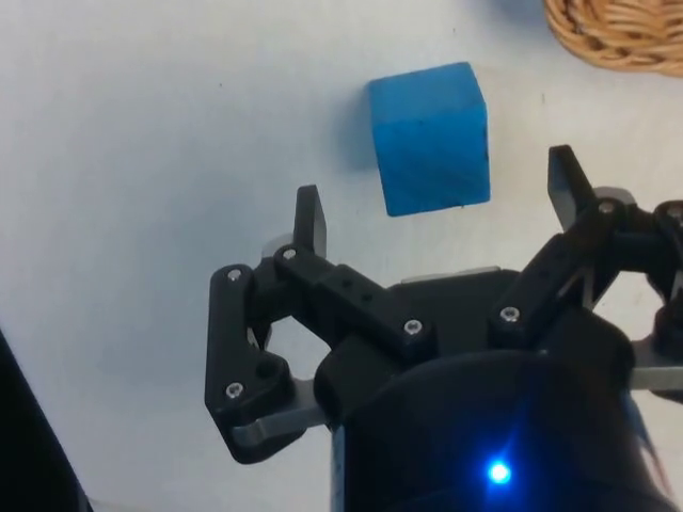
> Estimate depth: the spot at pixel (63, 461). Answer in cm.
I'd say 50.5 centimeters.
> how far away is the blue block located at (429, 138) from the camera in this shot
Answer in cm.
The blue block located at (429, 138) sits about 28.1 centimeters away.
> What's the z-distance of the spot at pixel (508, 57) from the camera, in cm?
Looks like 31.1 centimeters.
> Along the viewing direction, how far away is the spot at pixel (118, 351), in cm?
43.1 centimeters or so.
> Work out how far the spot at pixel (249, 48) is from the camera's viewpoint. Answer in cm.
30.8 centimeters from the camera.
